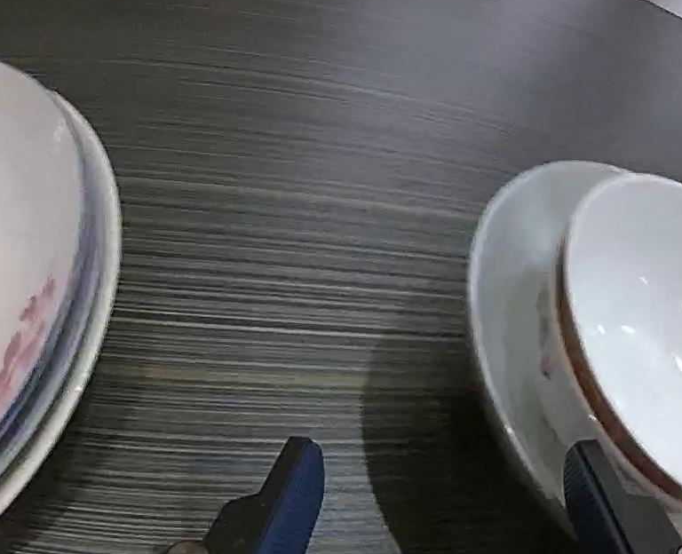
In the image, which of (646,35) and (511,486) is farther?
(646,35)

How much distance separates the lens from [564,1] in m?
0.41

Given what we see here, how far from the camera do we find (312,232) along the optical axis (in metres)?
0.21

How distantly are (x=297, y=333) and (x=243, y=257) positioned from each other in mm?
35

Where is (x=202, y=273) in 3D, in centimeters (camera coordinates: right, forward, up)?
(-4.8, 18.6, 0.1)

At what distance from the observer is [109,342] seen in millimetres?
165

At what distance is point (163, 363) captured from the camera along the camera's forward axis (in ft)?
0.54

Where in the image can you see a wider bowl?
[514,267]

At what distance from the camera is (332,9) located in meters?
0.30

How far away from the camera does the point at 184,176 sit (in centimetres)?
20.7

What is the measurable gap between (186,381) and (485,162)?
172 mm

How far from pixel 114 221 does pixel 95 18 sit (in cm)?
17.1

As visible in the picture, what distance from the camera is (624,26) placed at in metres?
0.42

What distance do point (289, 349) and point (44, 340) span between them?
82 millimetres

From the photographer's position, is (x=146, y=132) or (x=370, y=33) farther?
(x=370, y=33)

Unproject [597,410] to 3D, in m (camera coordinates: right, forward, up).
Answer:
(0.057, 0.110, -0.030)

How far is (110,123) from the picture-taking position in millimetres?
213

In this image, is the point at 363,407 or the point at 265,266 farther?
the point at 265,266
